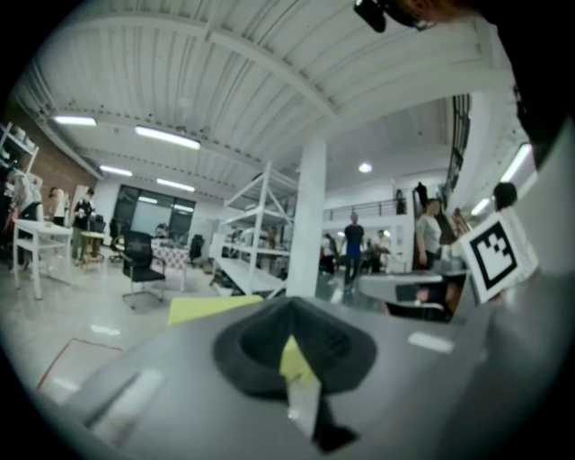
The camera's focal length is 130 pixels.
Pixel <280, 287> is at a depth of 146.9 cm.
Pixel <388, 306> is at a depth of 14.0 cm.
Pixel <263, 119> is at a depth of 168.2 cm.
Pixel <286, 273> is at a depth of 207.8 cm.
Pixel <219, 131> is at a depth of 192.5 cm.
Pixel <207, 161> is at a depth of 283.8 cm.
